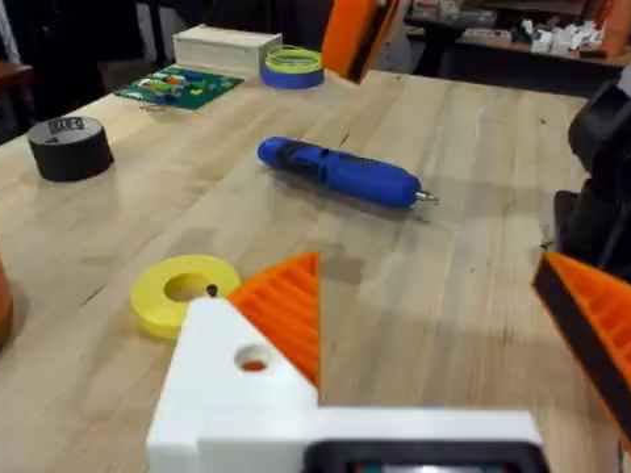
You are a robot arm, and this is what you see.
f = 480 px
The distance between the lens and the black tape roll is 556 millimetres.
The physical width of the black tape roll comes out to 84 millimetres.
